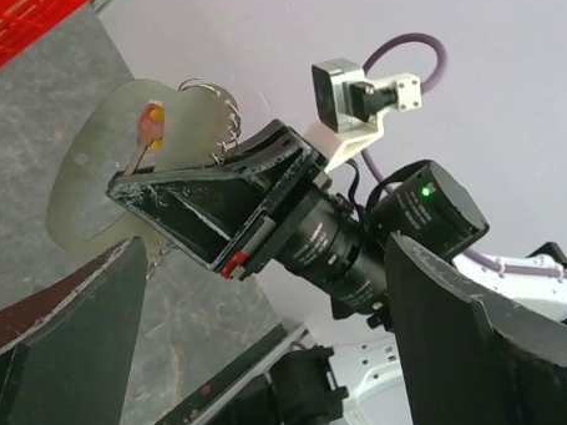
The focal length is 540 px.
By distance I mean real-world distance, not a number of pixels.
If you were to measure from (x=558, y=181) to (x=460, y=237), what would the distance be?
52.0cm

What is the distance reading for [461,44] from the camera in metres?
0.81

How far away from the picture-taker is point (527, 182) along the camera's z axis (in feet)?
2.62

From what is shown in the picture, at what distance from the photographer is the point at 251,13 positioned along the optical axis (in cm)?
92.1

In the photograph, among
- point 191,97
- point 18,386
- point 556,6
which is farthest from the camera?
point 556,6

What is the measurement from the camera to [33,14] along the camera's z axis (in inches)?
21.78

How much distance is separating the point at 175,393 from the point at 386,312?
32.1 centimetres

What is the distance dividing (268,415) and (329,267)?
12.45 inches

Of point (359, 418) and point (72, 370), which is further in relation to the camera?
point (359, 418)

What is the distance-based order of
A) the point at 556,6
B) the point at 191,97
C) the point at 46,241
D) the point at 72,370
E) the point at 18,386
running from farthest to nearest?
the point at 556,6 → the point at 46,241 → the point at 191,97 → the point at 72,370 → the point at 18,386

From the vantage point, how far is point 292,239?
0.35m

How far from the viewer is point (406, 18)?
0.83 metres

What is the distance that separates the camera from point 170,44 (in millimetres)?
980

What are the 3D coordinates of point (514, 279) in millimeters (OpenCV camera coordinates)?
(208, 60, 493)

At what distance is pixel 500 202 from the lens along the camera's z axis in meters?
0.82

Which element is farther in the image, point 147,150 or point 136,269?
point 147,150

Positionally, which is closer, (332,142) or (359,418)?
(332,142)

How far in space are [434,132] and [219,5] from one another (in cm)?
43.7

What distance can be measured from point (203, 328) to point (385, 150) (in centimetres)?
39.7

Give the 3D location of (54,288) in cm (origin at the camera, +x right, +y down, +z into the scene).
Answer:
(-4.6, 1.5, 10.6)

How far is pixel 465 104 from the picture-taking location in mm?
818

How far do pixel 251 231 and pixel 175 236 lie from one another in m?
0.05

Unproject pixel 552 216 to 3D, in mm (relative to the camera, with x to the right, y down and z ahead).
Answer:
(393, 5, 794)
